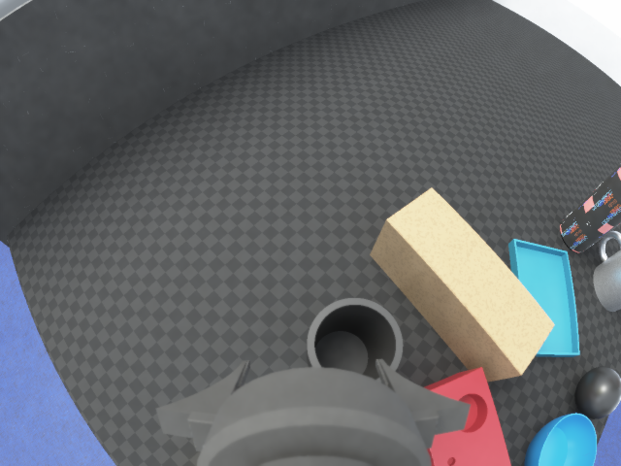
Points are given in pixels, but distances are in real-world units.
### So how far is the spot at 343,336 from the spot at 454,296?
About 100 mm

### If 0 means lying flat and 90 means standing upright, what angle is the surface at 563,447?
About 2°

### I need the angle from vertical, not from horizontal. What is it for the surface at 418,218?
About 90°

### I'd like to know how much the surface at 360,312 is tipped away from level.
About 89°

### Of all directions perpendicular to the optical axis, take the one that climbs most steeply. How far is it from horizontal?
About 29°

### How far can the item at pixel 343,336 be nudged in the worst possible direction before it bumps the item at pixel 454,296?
About 53 mm

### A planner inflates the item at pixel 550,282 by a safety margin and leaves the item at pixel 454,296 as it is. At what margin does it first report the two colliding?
About 3 mm

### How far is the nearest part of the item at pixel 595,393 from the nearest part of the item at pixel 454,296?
About 95 mm

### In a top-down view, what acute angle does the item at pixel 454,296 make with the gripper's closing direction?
About 54°

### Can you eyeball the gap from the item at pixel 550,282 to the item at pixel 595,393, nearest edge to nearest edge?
About 22 mm

